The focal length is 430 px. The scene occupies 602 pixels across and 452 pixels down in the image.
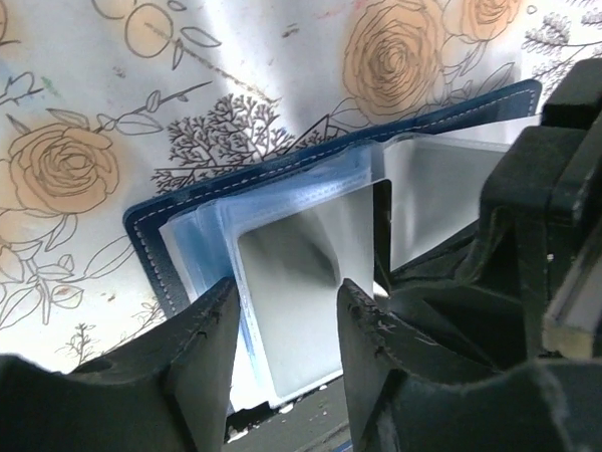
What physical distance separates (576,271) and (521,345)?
0.067 m

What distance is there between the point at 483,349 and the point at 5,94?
0.149 m

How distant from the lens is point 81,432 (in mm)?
45

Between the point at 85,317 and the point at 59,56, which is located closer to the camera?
the point at 59,56

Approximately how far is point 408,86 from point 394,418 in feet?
0.386

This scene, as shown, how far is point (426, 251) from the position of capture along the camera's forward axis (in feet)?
0.569

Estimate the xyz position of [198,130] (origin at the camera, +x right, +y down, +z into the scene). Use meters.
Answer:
(-0.030, -0.028, 0.125)

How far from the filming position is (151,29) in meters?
0.108

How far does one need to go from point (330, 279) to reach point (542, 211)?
0.095 meters

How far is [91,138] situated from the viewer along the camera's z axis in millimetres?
114

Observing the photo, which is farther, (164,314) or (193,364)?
(164,314)

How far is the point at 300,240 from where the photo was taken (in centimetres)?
14.8

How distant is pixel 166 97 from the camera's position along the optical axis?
11.7 cm

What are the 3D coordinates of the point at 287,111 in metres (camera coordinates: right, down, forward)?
(-0.004, -0.035, 0.135)

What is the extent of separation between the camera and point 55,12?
9.7 cm

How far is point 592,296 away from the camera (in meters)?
0.063

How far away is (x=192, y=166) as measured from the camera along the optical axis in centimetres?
13.0

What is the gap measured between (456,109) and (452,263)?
0.208 feet

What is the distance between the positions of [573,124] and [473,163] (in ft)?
0.195

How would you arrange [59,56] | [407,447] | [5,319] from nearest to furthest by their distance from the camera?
[407,447]
[59,56]
[5,319]

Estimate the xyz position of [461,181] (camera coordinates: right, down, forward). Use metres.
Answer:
(0.057, -0.016, 0.155)

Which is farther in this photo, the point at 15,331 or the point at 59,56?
the point at 15,331

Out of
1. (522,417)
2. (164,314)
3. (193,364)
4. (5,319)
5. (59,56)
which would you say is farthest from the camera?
(164,314)
